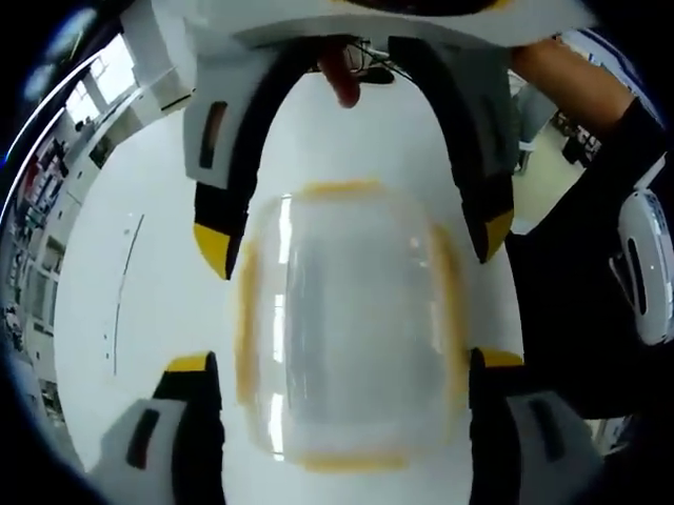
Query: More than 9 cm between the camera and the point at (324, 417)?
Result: yes
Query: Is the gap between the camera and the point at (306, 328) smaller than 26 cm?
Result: yes
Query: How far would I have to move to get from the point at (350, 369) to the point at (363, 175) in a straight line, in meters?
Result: 0.227 m
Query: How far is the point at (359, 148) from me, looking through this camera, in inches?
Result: 11.7 in
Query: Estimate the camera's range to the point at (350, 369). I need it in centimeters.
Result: 18.2 cm
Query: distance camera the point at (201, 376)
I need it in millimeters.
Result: 69 mm
